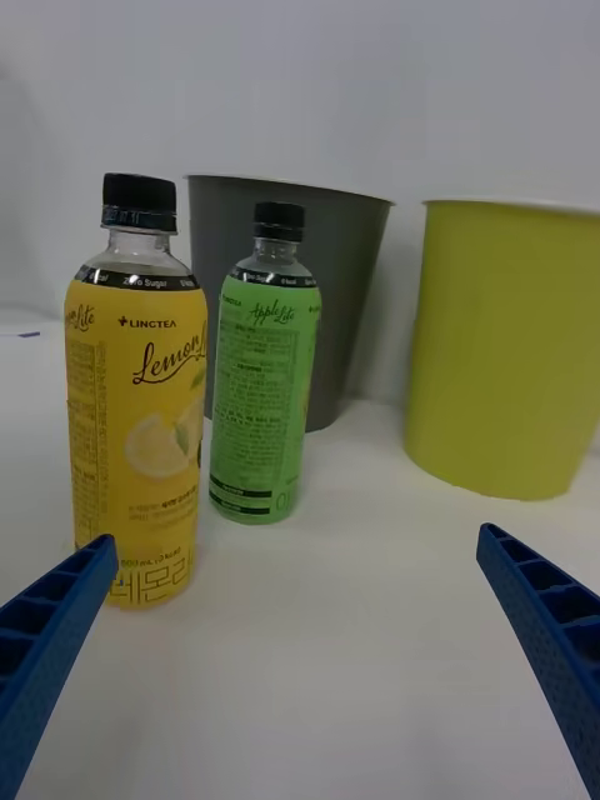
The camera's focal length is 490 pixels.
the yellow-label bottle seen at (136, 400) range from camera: 21.1 centimeters
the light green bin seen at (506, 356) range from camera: 36.9 centimeters
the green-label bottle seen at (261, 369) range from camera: 29.5 centimeters
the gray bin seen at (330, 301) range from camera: 44.2 centimeters
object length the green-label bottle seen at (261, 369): 20.6 centimeters
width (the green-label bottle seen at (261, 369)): 6.2 centimeters
